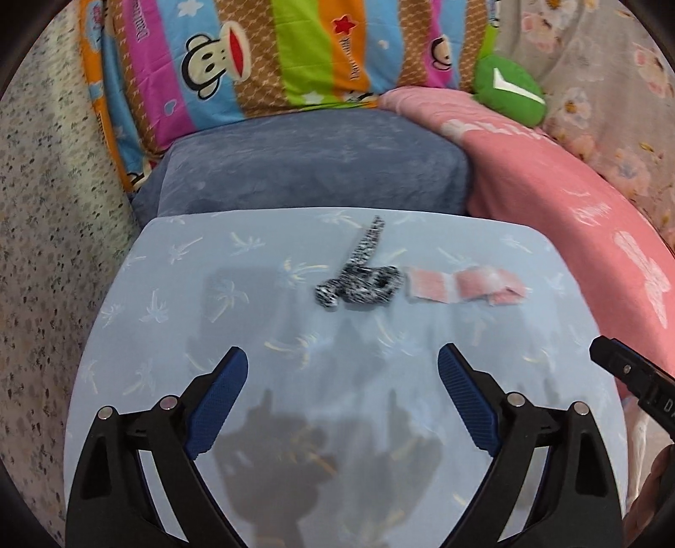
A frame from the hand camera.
more remote of the grey-blue cushion at pixel 313,164 and the light blue palm-print pillow at pixel 203,304 - the grey-blue cushion
estimated 3D distance, point 416,184 to point 144,191 - 0.723 m
the light blue palm-print pillow at pixel 203,304–the folded pink-and-white sachet strip at pixel 464,289 distance - 0.274 m
the crumpled black-and-white speckled strip at pixel 359,282 or point 144,191 in front - the crumpled black-and-white speckled strip at pixel 359,282
nearer item, the folded pink-and-white sachet strip at pixel 464,289 vs point 358,111 - the folded pink-and-white sachet strip at pixel 464,289
depth at point 252,198 - 0.392 m
point 458,235 depth value - 0.317 m
